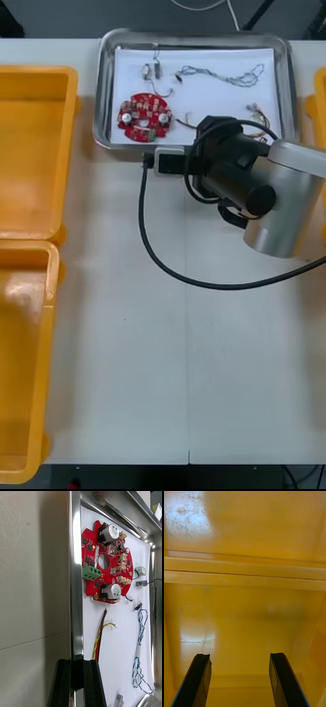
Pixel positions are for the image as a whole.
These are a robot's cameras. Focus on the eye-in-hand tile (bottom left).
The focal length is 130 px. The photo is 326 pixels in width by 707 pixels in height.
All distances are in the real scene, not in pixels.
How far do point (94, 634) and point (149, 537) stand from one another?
22.1cm

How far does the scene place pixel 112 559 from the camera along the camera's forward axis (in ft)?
0.568

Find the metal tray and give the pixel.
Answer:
[74,592]

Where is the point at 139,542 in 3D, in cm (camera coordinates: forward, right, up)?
(24.3, 11.2, 10.4)

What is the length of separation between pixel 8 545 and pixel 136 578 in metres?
0.208

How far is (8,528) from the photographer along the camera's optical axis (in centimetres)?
9.0

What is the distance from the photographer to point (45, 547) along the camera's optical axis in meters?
0.110

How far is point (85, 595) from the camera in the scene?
0.150 meters

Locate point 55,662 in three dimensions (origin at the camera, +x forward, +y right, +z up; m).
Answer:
(0.118, -0.020, -0.057)

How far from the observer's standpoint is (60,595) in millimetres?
121

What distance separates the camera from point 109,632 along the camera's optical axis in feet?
0.593

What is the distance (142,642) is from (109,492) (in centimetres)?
24.1

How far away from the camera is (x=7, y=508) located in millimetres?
89

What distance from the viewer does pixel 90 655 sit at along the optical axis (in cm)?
15.6

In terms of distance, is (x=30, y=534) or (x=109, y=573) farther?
(x=109, y=573)

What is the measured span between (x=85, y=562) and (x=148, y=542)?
19.3 centimetres

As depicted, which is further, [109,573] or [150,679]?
[150,679]
